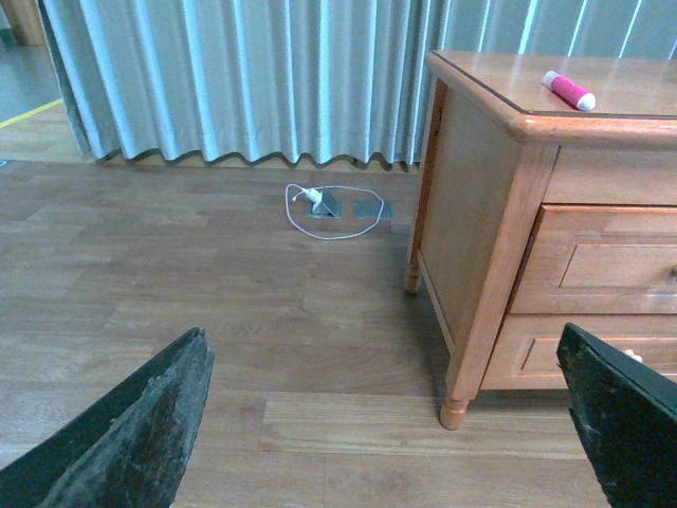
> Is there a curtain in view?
Yes, there is.
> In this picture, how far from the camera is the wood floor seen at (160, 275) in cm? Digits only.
102.8
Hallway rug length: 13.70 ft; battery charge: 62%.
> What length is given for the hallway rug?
The hallway rug's length is given as 13.70 ft.
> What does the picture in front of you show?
A room with a wood floor, a light blue curtain, a white cord on the floor, and a wooden piece of furniture with drawers that has a pink and white tube on top, with dark gripper fingers at the lower edges.
